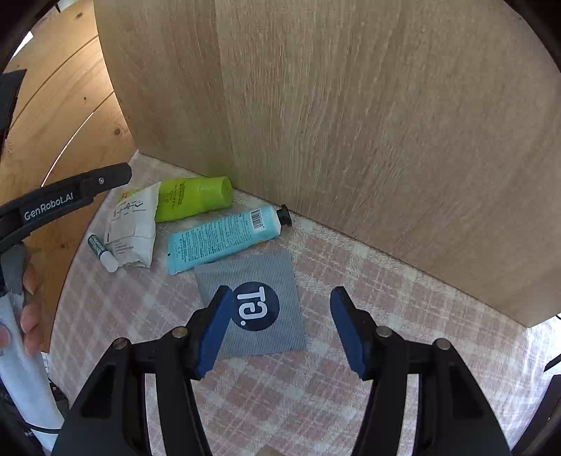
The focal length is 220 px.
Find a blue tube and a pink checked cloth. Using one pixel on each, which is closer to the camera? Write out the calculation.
Blue tube: pixel (224, 239), depth ≈ 14.6 cm
Pink checked cloth: pixel (280, 403), depth ≈ 11.2 cm
Depths: 11.2 < 14.6
Answer: pink checked cloth
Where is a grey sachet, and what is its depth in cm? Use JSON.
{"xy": [252, 301], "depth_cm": 13.9}
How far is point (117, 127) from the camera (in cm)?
17.4
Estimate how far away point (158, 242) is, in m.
0.162
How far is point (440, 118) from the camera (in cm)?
6.1
